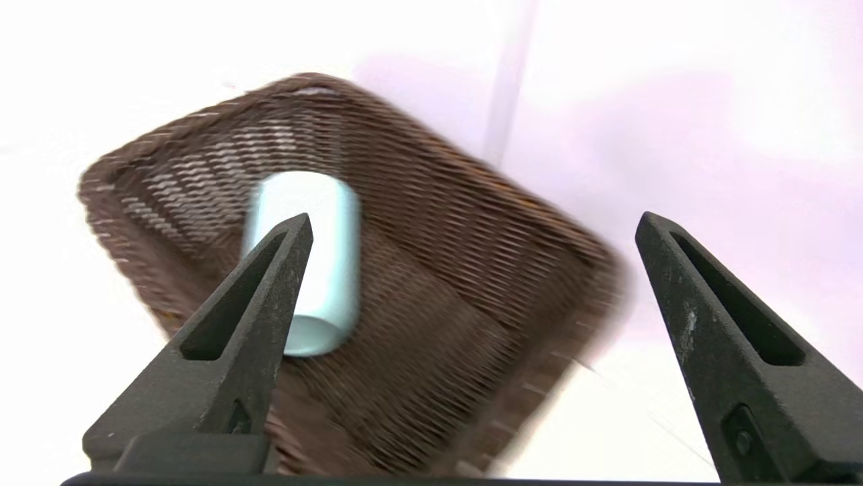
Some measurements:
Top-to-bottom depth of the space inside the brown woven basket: 104 mm
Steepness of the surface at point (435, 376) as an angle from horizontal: 2 degrees
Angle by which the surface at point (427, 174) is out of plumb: 11 degrees
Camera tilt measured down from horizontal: 47 degrees
